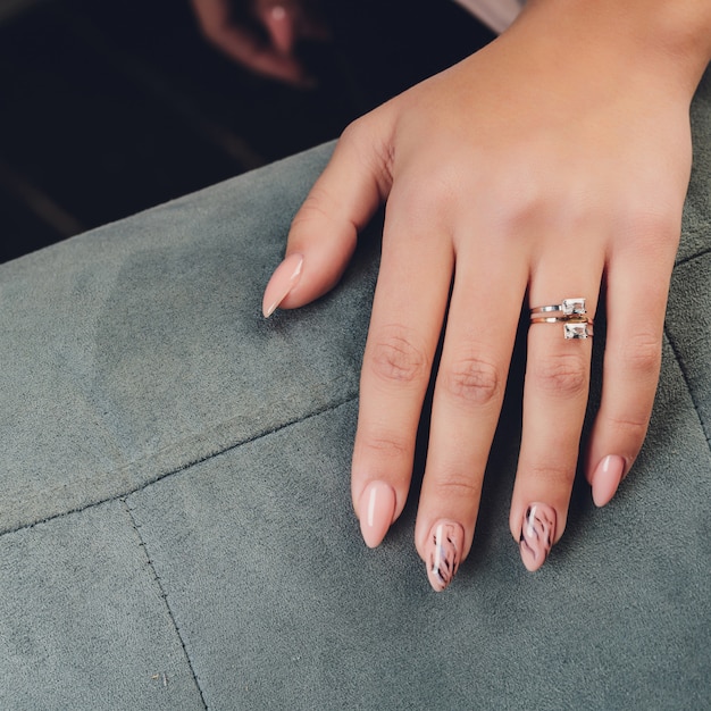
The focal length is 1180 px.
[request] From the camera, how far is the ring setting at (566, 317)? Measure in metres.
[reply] Estimated at 0.335 metres.
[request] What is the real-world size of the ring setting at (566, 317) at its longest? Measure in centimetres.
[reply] I make the ring setting at (566, 317) about 1.8 centimetres.
